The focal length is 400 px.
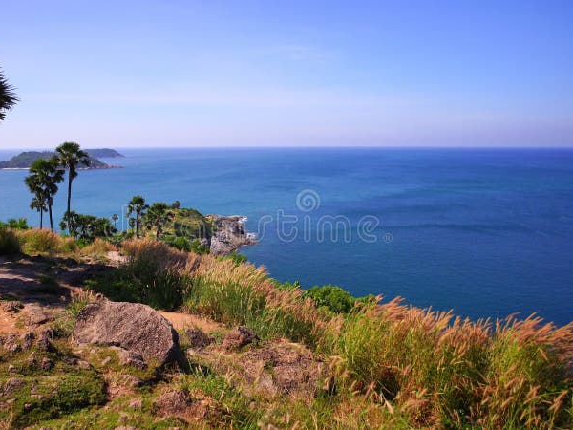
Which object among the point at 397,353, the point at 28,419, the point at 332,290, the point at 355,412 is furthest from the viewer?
the point at 332,290

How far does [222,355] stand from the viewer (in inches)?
208

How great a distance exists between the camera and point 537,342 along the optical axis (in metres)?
4.46

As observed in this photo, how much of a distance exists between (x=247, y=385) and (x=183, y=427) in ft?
4.02

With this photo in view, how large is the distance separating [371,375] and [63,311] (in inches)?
220

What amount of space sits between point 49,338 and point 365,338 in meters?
3.93

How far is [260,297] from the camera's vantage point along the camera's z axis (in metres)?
7.60

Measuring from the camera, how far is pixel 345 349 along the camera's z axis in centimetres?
489

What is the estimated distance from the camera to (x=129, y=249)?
12.9 m

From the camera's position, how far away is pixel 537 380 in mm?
4360

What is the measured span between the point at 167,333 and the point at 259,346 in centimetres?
145

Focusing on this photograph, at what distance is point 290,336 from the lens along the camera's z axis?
6.46m

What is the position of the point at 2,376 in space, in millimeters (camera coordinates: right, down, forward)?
(-2848, 1625, 3709)

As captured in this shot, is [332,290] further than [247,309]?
Yes

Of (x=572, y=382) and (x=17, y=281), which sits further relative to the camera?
(x=17, y=281)

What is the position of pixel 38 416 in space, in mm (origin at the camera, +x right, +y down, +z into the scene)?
(-2190, 1777, 3300)

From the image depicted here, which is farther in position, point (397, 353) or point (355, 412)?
point (397, 353)

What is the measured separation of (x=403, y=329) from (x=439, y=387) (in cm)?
73

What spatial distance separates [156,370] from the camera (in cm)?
442

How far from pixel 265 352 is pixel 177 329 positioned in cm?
201

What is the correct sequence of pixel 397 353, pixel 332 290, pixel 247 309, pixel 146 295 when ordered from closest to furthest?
pixel 397 353, pixel 247 309, pixel 146 295, pixel 332 290

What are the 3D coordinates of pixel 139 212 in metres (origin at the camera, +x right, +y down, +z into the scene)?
(-21.11, -0.34, 55.06)

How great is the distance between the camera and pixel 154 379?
429cm
